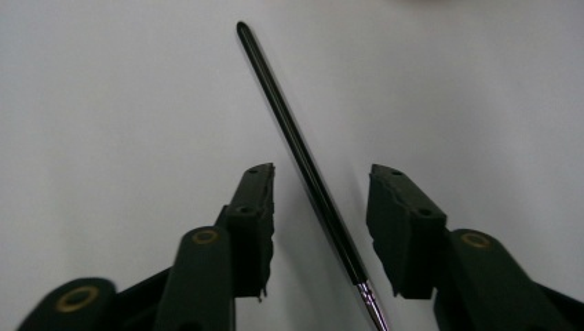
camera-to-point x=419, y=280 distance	2.8 inches
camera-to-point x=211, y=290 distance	2.1 inches
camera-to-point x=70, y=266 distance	5.2 inches
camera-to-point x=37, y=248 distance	5.2 inches
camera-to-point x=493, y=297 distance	2.1 inches
